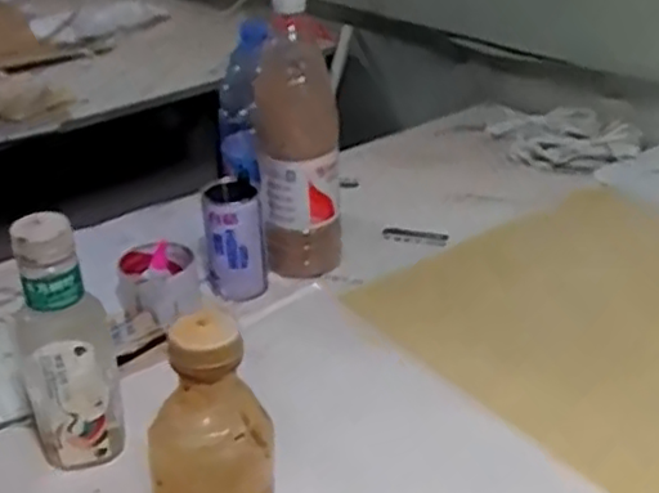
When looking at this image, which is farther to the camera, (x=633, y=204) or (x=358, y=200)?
(x=358, y=200)

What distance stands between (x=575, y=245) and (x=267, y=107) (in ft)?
1.370

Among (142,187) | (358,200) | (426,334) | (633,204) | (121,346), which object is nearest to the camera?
(121,346)

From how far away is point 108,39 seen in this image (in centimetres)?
209.3

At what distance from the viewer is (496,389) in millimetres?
902

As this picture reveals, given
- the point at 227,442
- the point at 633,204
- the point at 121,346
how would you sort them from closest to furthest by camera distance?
the point at 227,442 < the point at 121,346 < the point at 633,204

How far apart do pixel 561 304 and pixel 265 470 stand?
0.598 metres

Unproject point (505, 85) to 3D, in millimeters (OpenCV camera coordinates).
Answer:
(337, -308, 1524)

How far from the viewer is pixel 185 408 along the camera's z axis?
43.3 cm

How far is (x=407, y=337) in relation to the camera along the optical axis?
898 millimetres

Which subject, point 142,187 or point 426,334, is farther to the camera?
point 142,187

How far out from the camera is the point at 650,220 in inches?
39.34

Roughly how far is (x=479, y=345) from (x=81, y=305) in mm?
498

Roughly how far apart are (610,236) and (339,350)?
1.344ft

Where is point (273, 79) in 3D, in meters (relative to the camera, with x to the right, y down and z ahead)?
(-0.057, -0.169, 0.806)

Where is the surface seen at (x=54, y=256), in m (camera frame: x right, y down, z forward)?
(-0.187, 0.007, 0.544)

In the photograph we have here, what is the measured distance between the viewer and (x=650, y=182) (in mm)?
1107

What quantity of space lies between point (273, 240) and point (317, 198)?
0.075 meters

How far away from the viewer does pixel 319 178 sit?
84.4 cm

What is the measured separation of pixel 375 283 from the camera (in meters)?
0.897

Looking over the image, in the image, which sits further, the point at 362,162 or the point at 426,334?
the point at 362,162

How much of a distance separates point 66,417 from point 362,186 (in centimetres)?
62.4

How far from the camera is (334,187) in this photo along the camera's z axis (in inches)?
34.84
